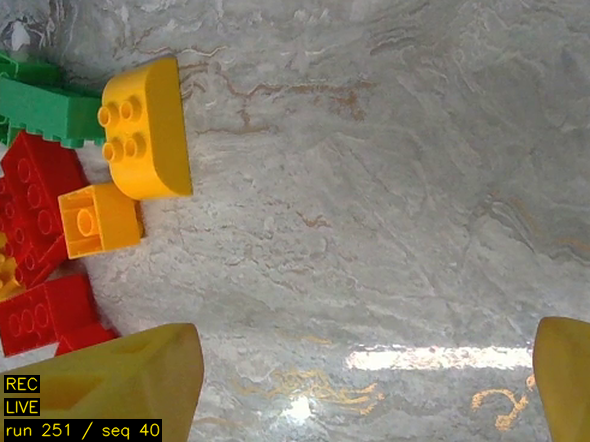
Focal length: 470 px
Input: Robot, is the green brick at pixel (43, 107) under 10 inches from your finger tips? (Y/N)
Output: Y
